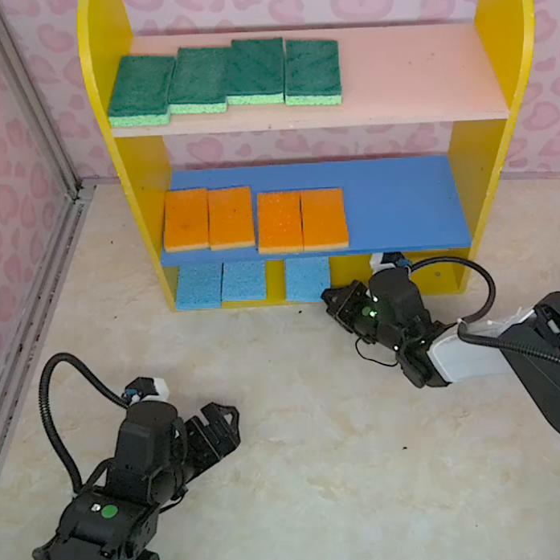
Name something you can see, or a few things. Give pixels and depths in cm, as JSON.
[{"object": "orange sponge beside shelf", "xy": [324, 223], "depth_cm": 95.4}]
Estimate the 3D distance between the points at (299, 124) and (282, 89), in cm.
5.0
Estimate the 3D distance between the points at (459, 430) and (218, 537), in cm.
37.4
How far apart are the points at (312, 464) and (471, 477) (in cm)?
22.8
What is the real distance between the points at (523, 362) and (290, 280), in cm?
48.7
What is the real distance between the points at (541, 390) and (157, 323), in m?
0.666
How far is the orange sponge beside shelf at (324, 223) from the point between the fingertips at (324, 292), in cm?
12.4
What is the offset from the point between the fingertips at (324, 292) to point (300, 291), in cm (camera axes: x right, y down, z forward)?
-4.0, -0.2, -0.8
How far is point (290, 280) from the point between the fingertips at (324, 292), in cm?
6.1
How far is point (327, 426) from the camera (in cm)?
90.5
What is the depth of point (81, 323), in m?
1.029
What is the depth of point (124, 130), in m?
0.722
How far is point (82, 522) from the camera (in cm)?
59.9
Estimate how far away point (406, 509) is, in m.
0.832
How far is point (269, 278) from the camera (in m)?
1.054
